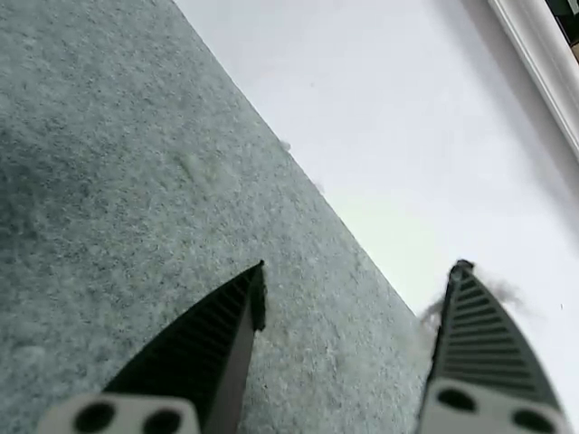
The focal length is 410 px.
[request] Can you tell me whether the point at (166, 110) or the point at (227, 107) is closer to the camera?
[reply] point at (166, 110)
[request] Quick one: the point at (86, 405) nearer the lens than the point at (32, 283)?
[reply] yes
[request] which is nearer, the point at (284, 292) or the point at (316, 278)
[reply] point at (284, 292)
[request] how far away is the point at (509, 119) from the camera in this shot
(Unit: millimetres) Just the number.
[reply] 408
[request] If I drew a straight line from the point at (284, 292) to the point at (227, 107), how long would it be (millimetres)? Just the number.
[reply] 204
[request] I'm wondering how far the point at (32, 283) is from the point at (166, 110). (Unit: millimetres) Just the number.
[reply] 189
[request] how far is it the point at (316, 278) to the point at (86, 405)
(Unit: millimetres) Just the number.
[reply] 327
